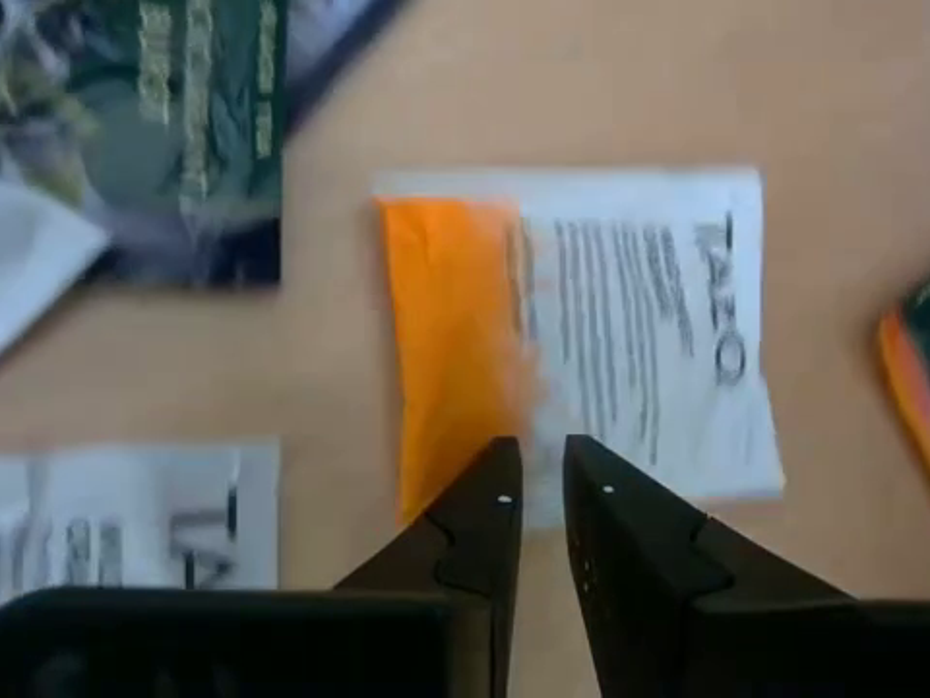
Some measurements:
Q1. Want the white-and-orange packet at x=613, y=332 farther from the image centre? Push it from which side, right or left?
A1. left

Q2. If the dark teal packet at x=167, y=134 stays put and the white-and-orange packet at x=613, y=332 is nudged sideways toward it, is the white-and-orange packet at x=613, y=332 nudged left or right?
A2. left

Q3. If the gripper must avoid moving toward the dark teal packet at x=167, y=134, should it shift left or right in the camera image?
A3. right

